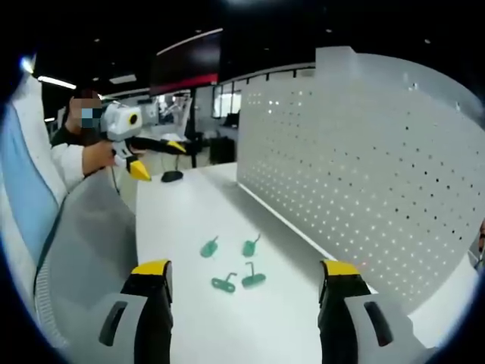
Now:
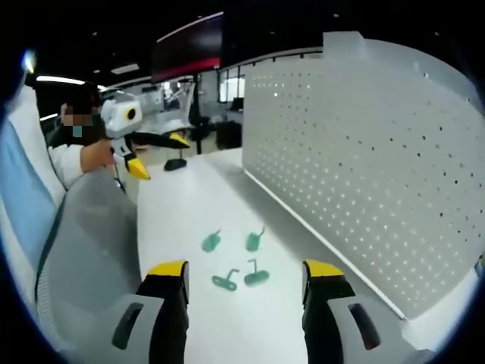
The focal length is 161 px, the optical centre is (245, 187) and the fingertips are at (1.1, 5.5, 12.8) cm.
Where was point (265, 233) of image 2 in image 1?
[260, 240]
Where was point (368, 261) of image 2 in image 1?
[359, 261]
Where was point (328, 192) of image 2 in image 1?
[319, 201]
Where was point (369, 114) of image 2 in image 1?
[357, 128]
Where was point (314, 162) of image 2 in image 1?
[306, 174]
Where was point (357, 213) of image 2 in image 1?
[346, 217]
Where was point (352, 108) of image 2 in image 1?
[341, 123]
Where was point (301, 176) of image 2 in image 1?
[293, 187]
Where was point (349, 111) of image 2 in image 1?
[339, 125]
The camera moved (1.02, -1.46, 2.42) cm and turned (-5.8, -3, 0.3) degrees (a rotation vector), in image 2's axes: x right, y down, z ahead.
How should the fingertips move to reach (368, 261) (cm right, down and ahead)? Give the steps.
Match in image 1: (359, 261)
Lens distortion: too large to triangulate
Depth by eye ≈ 21.4 cm
Right of the camera ≈ 23.4 cm
Down from the camera ≈ 14.0 cm
From the fingertips = (right, down, depth) - fingertips = (23.4, 14.0, 21.4) - (1.1, 5.5, 12.8) = (22.3, 8.5, 8.6) cm
Would the fingertips close on that exact spot? no
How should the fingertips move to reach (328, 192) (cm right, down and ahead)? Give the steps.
Match in image 1: (319, 201)
Lens distortion: small
With the camera's turn undone = (319, 201) rotated by (5.8, 3, -0.3) degrees = (329, 184)
Disparity in y = 184 - 192 = -8 px, too small to triangulate
Depth by eye ≈ 28.8 cm
Right of the camera ≈ 16.5 cm
Down from the camera ≈ 1.0 cm
From the fingertips = (right, down, depth) - fingertips = (16.5, 1.0, 28.8) - (1.1, 5.5, 12.8) = (15.4, -4.5, 16.0) cm
Would the fingertips close on that exact spot? no
